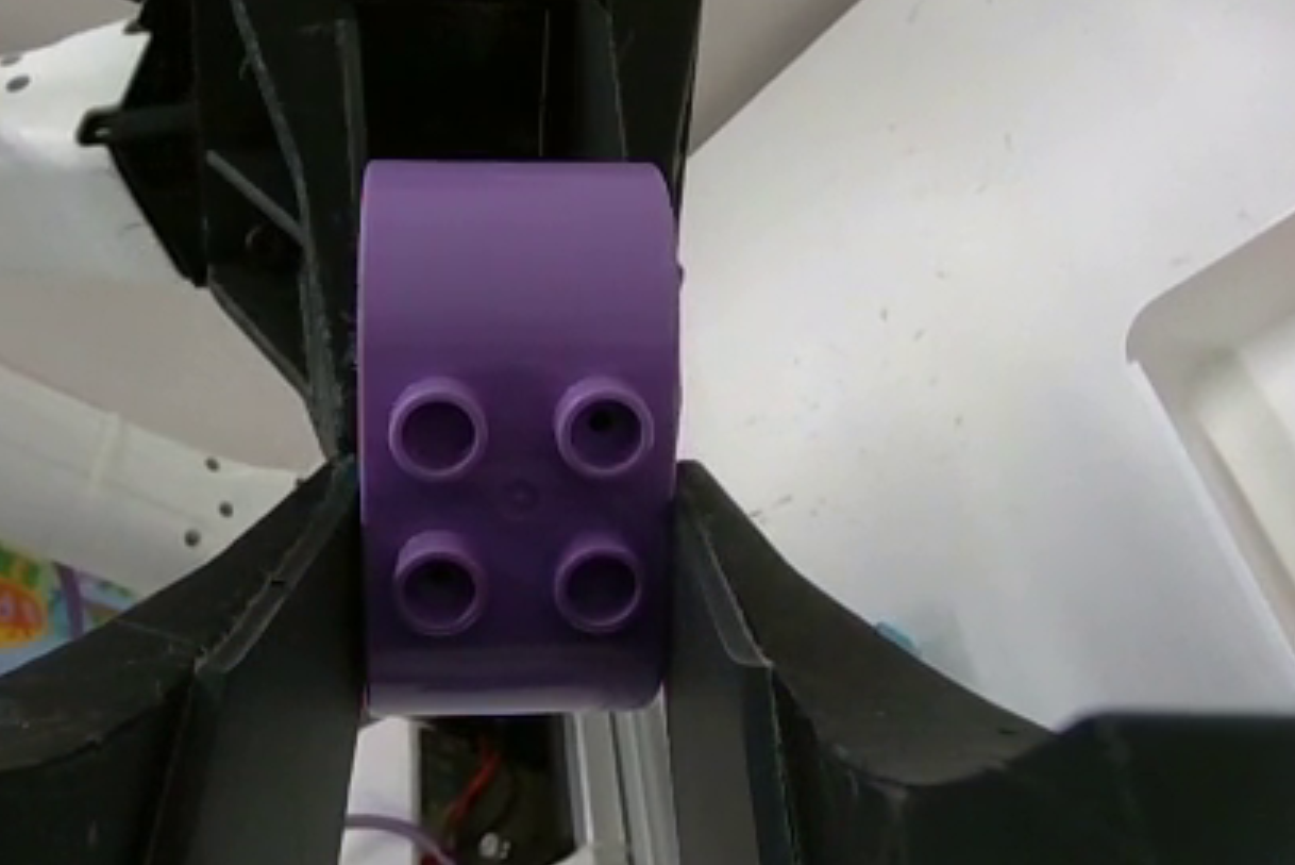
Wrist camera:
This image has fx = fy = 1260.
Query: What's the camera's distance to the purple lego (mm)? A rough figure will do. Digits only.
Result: 123
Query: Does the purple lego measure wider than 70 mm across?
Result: no
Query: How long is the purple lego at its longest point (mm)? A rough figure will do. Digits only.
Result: 57
